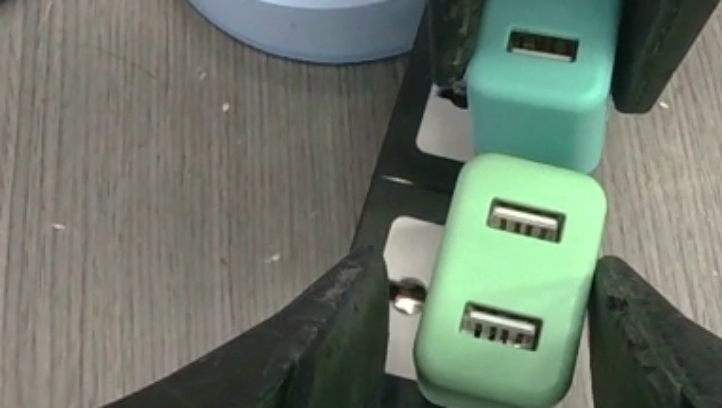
The spot at pixel <165, 59> is how far from the spot at pixel <85, 280>? In cm, please. Number only. Answer: 6.3
the depth at the spot at pixel <165, 59>? In cm, please. Number only. Answer: 23.5
Work out which of the spot at pixel <46, 327> and the spot at pixel <399, 380> is closer to the camera. Answer: spot at pixel <399, 380>
What's the depth to the spot at pixel <85, 280>? In cm, please. Number only. Answer: 21.8
Need to know how much deeper the spot at pixel <50, 127> is than the spot at pixel <600, 274>. In cm, please. Number only. Answer: 10.7
